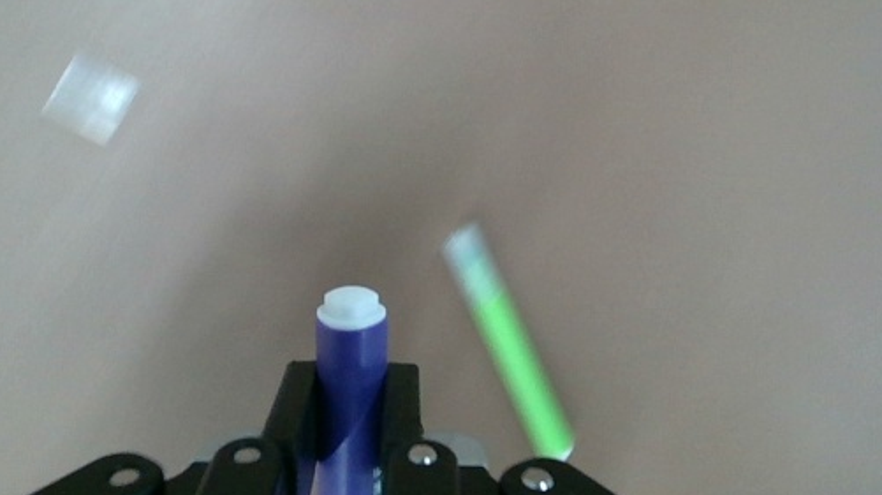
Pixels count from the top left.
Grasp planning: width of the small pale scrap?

roughly 29 mm

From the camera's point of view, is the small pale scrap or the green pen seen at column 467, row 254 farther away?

the green pen

